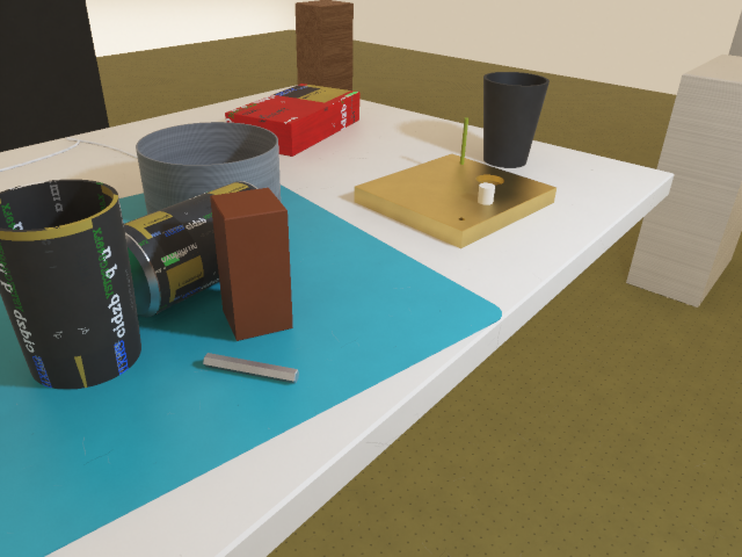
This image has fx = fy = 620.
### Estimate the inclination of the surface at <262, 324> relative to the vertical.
0°

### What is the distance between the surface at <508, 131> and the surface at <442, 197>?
6.3 inches

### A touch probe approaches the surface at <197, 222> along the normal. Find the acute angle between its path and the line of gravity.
34°

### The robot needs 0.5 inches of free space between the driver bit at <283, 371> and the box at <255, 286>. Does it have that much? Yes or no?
Yes

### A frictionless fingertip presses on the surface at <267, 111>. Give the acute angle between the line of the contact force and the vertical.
0°

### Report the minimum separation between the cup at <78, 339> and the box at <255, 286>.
2.2 inches

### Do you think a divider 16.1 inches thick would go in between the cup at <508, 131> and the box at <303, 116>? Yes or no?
No

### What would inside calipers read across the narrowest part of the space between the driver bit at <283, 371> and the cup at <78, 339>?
1.8 inches

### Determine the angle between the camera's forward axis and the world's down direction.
60°

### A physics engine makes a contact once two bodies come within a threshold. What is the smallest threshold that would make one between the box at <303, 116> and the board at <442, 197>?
5.8 inches

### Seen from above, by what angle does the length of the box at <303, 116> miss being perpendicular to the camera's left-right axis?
25°

